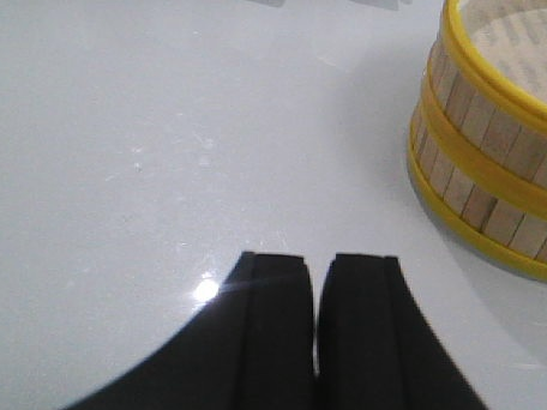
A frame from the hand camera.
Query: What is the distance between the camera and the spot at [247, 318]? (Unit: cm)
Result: 9.4 centimeters
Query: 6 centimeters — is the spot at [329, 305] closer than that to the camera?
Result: No
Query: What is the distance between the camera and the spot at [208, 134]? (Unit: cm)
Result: 46.3 centimeters
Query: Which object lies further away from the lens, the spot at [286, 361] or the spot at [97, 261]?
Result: The spot at [97, 261]
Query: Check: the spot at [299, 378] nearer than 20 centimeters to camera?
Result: Yes
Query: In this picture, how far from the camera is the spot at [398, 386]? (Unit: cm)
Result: 7.9 centimeters
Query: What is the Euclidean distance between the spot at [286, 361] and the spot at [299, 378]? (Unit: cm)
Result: 0.4 centimeters
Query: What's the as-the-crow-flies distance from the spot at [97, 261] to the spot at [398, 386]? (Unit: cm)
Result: 33.4 centimeters
